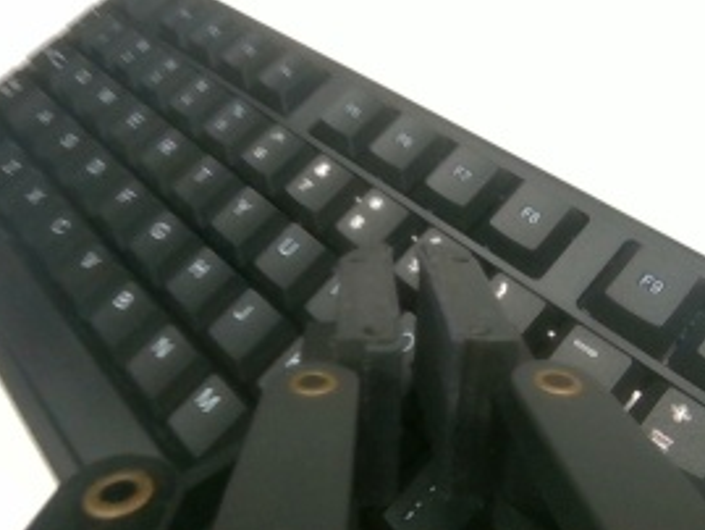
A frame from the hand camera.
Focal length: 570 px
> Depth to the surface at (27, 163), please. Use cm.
around 18.1 centimeters
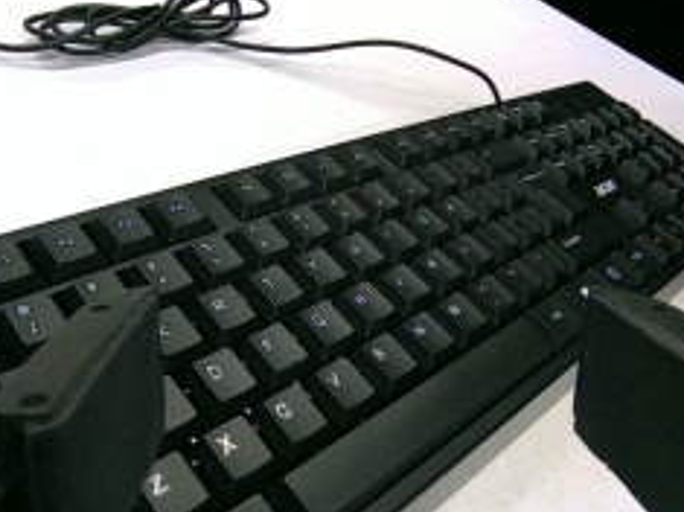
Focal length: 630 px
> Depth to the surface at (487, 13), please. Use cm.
around 52.0 centimeters
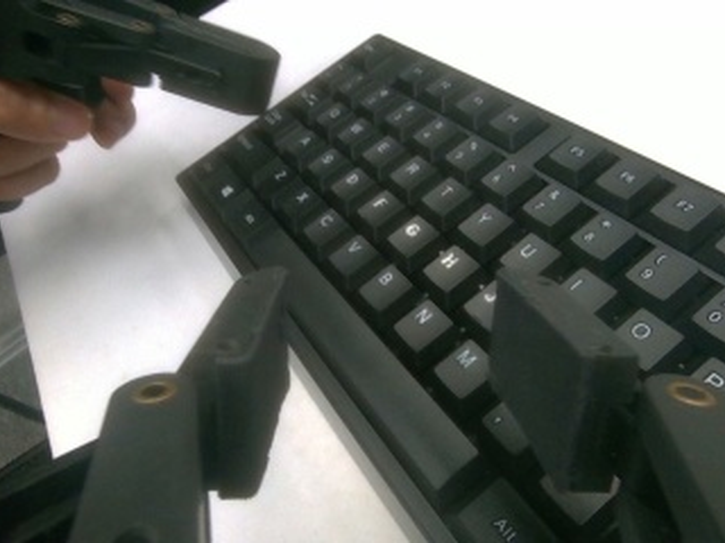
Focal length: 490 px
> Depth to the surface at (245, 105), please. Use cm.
around 18.8 centimeters
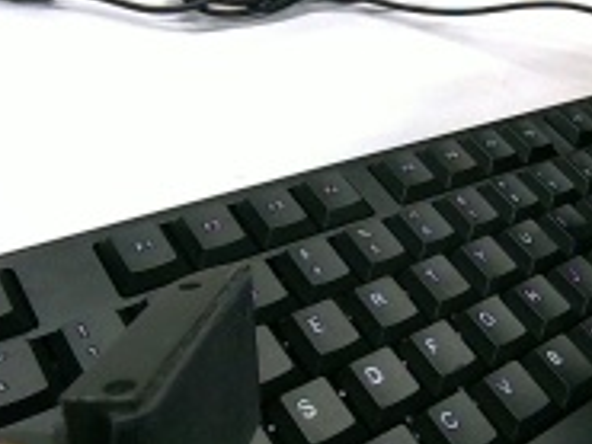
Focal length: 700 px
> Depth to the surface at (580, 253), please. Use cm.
around 21.1 centimeters
